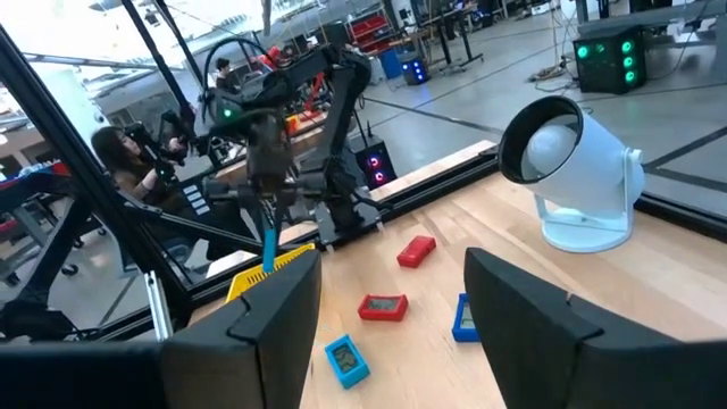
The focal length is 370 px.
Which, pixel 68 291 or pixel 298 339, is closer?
pixel 298 339

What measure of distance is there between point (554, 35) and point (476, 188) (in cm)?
540.4

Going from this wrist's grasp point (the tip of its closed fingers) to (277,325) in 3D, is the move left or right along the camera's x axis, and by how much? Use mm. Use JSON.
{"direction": "left", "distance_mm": 26}

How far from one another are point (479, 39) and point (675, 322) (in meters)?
6.525

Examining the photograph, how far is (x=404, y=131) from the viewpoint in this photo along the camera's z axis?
426.0cm

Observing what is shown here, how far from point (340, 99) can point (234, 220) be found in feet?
5.304

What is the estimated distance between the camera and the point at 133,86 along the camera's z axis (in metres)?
3.993

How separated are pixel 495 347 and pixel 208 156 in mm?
2208

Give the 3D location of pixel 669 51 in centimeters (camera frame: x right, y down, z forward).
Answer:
(265.1, -130.4, 314.7)

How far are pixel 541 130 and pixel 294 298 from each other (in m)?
0.445

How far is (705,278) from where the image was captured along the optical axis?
1.209ft

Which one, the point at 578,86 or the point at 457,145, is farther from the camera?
the point at 578,86

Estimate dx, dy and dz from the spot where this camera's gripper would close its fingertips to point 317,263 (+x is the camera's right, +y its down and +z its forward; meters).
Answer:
(-0.022, -0.003, -0.014)

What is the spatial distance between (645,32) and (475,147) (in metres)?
3.309

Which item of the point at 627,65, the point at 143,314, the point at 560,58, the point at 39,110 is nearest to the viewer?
the point at 39,110

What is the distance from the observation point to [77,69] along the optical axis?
386.3 centimetres

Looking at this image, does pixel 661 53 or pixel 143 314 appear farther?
pixel 661 53

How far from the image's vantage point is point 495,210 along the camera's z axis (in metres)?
0.629

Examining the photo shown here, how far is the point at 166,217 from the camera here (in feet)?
2.177

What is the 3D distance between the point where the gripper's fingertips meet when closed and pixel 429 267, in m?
0.462

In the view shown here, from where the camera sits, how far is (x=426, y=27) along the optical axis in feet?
17.744

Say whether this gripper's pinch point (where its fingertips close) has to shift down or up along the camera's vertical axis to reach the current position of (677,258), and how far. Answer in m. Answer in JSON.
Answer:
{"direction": "down", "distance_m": 0.043}

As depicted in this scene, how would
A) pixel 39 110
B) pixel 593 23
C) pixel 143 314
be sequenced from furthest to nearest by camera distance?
pixel 593 23 → pixel 143 314 → pixel 39 110

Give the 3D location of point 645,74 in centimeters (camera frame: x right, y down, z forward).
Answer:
(239.9, -108.7, 308.5)

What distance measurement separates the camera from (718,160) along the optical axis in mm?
1864

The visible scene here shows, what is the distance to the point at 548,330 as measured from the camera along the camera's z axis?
0.218 ft

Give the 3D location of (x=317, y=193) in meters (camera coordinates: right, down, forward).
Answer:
(-0.081, -0.017, 0.664)
